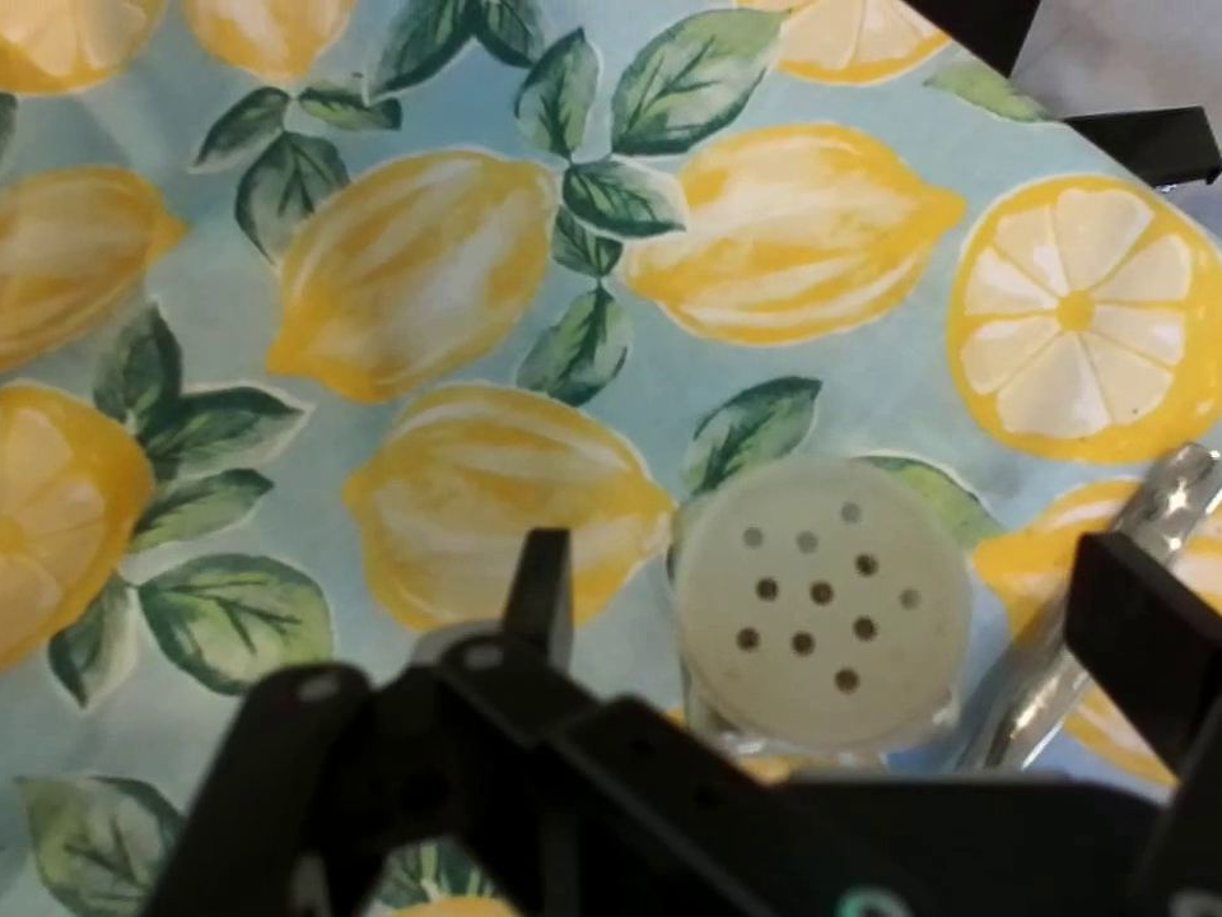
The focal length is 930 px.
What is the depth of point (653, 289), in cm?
25.2
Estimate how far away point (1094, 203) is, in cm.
24.5
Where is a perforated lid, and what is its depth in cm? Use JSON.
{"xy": [819, 568], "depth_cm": 12.4}
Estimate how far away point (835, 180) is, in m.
0.254
